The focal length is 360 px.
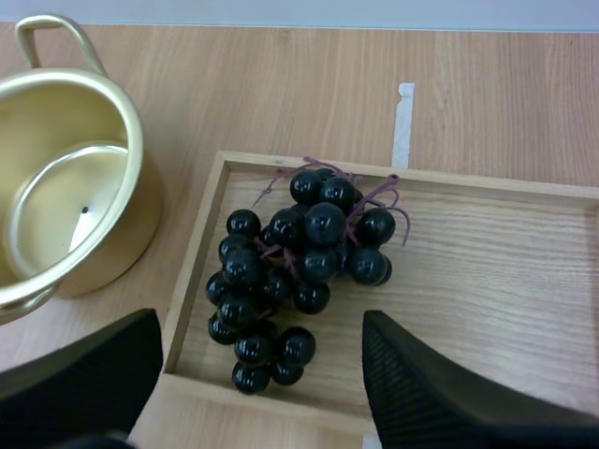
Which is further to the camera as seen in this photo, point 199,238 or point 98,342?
point 199,238

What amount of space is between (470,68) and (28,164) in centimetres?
35.8

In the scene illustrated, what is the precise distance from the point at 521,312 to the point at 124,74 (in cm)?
37.1

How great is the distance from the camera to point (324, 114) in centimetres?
28.7

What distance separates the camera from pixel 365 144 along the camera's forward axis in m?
0.273

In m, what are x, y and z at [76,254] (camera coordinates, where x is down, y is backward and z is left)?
(0.014, -0.190, 0.119)

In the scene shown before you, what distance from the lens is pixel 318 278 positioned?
0.186m

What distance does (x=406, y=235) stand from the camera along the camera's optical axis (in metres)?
0.234

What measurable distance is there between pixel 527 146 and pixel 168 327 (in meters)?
0.271

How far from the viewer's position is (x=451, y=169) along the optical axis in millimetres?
256

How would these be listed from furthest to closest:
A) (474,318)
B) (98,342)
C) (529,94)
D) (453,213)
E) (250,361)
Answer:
(529,94) > (453,213) > (474,318) > (250,361) > (98,342)

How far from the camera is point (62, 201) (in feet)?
0.936

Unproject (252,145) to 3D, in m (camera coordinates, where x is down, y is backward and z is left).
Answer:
(-0.065, -0.286, 0.039)

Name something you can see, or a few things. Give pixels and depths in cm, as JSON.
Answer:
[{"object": "tray", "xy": [486, 281], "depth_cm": 21.9}, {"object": "grapes", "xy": [299, 263], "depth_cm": 19.0}, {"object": "pot", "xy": [134, 153], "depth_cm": 20.8}]

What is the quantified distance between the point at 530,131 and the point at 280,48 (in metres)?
0.212

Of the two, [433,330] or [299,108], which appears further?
[299,108]

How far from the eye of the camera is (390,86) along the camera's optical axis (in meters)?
0.288

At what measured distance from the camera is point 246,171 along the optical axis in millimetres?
266
